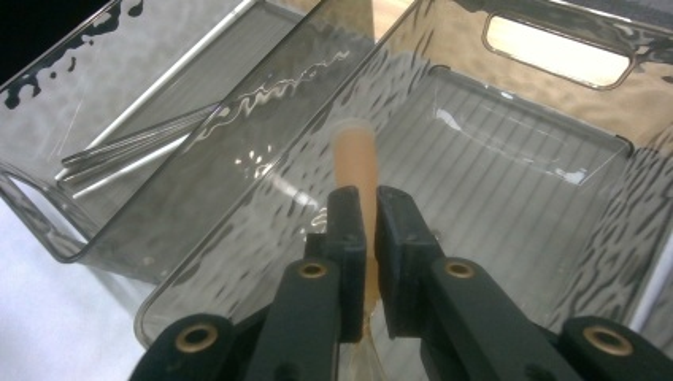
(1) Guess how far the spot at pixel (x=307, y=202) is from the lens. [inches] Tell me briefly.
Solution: Seen from the camera, the spot at pixel (x=307, y=202) lies at a depth of 9 inches.
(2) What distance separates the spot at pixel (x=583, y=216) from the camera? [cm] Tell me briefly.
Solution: The camera sees the spot at pixel (x=583, y=216) at a depth of 21 centimeters.
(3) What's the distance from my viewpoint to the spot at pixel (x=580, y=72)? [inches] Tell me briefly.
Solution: The depth of the spot at pixel (x=580, y=72) is 8 inches.
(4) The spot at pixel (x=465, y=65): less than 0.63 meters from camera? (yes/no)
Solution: Yes.
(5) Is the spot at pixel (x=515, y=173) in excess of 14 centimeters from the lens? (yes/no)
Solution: Yes.
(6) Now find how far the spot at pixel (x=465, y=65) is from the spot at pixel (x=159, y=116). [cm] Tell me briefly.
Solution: The spot at pixel (x=159, y=116) and the spot at pixel (x=465, y=65) are 25 centimeters apart.
